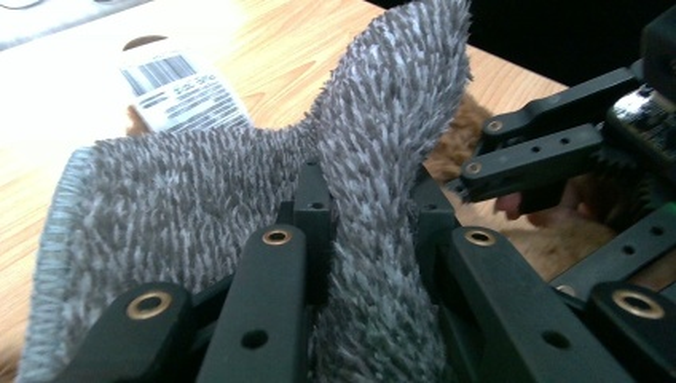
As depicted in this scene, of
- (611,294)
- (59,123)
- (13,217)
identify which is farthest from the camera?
(59,123)

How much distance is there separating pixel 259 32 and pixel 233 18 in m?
0.04

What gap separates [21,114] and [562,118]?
0.38 meters

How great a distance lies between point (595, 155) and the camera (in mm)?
137

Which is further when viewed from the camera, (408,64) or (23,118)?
(23,118)

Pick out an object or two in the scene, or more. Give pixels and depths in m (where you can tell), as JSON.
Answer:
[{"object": "cloth", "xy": [198, 182], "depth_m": 0.144}, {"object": "white barcode tag", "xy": [180, 88]}]

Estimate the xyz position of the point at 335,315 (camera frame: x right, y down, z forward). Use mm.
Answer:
(-1, 28, 79)

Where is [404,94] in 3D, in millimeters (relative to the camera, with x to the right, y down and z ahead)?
(18, -26, 94)

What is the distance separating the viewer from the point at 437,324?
0.07 m

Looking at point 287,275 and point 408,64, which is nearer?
point 287,275

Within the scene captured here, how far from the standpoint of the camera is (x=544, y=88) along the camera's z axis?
35.1 centimetres

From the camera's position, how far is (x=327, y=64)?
0.35m

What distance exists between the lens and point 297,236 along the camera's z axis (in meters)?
0.08

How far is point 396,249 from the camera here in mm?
78

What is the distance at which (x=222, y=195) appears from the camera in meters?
0.14

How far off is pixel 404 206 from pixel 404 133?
2.0 centimetres

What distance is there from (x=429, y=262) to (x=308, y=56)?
31.8 cm

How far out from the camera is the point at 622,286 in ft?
0.20
